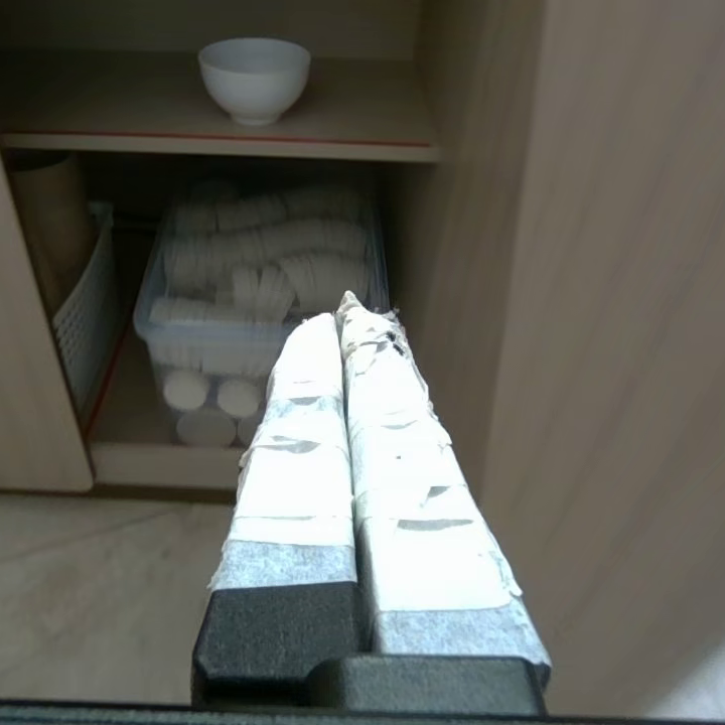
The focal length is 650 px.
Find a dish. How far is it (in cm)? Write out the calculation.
Pixel: (254, 79)
Endpoints: (202, 81), (307, 81)
Size in pixels = 307 - 202 = 105 px
Physical size ~ 10.4 cm
Depth = focal length * physical size / size in pixels = 650 * 10.4 / 105 = 64.4 cm
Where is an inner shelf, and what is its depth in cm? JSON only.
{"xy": [123, 112], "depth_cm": 70.0}
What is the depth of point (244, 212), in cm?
94.4
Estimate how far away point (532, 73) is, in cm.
40.9
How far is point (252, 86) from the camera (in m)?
0.633
